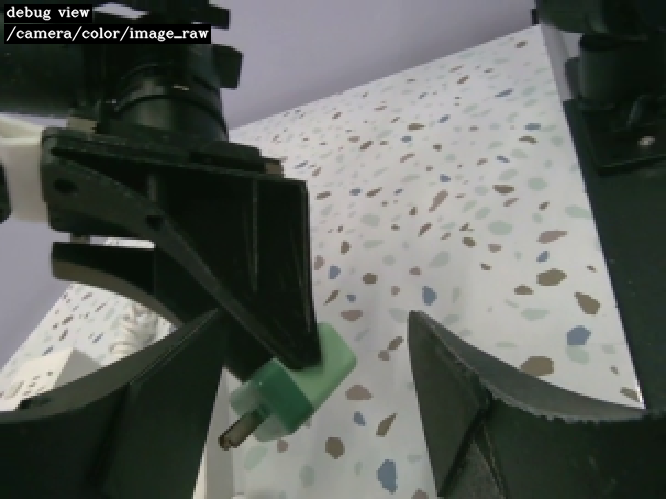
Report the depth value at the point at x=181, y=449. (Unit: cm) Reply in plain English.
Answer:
About 10.3 cm from the camera.
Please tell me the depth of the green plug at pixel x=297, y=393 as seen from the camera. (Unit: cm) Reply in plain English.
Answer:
Close to 15.6 cm.
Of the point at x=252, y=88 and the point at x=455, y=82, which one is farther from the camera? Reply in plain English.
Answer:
The point at x=252, y=88, by depth.
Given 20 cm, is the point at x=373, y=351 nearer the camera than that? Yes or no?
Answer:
no
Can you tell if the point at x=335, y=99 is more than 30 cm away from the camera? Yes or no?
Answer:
yes
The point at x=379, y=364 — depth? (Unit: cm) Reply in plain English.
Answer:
Around 29.9 cm.
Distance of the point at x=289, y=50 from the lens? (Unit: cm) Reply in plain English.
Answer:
The depth is 69.6 cm.
